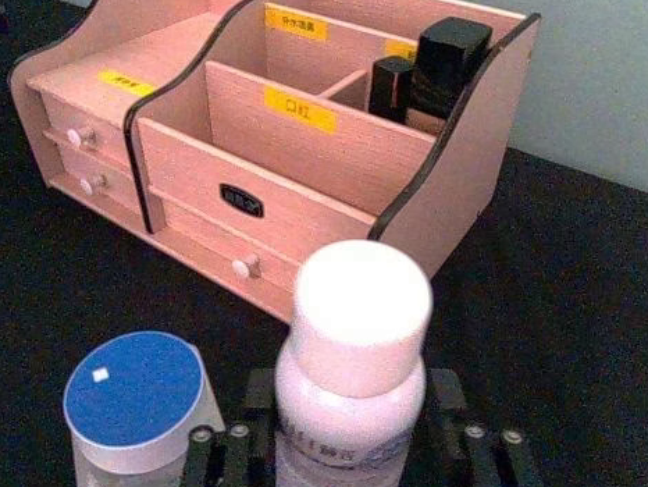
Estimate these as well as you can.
> closest to cam between pixel x=256, y=202 and pixel x=216, y=38?
Pixel x=256, y=202.
> closest to cam between pixel x=551, y=477 and pixel x=566, y=63?
Pixel x=551, y=477.
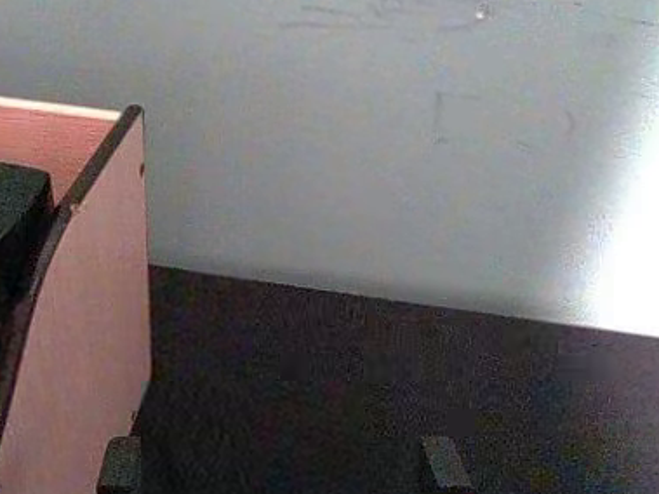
> closest to cam between pixel x=112, y=206 and pixel x=501, y=240?
Pixel x=112, y=206.
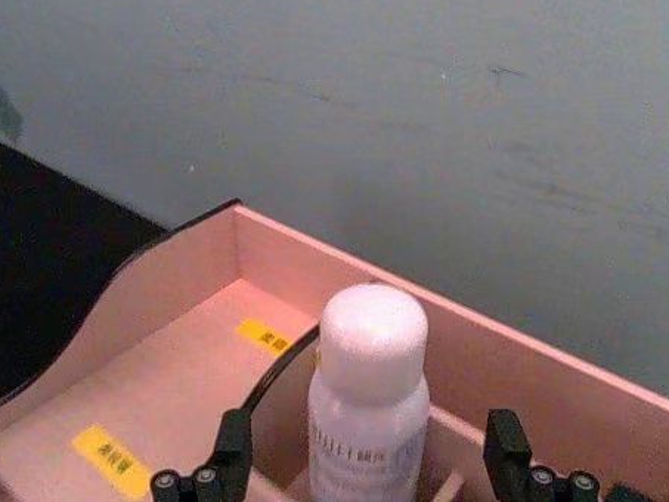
> closest to cam between pixel x=359, y=239 and pixel x=616, y=45?
Pixel x=616, y=45.
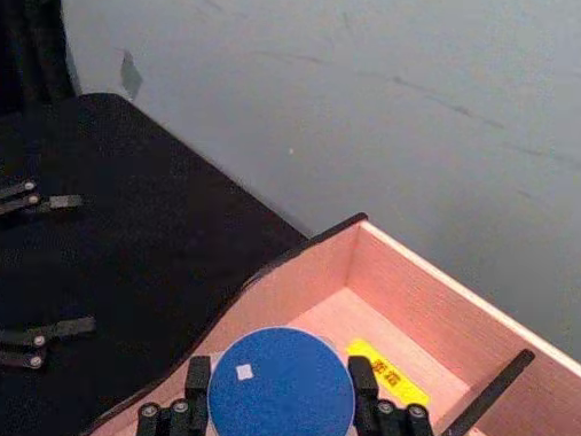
> closest to cam between pixel x=543, y=46 and pixel x=481, y=286?
Pixel x=543, y=46.
